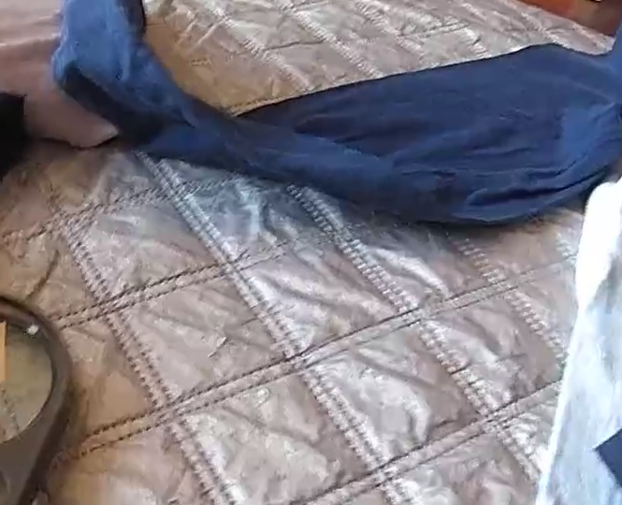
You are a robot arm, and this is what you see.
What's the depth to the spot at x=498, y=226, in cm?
roughly 29.9 cm
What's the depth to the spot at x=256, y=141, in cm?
roughly 27.9 cm
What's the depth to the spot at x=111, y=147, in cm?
roughly 29.2 cm
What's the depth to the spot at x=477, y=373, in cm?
roughly 23.5 cm
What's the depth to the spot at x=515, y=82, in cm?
roughly 40.0 cm
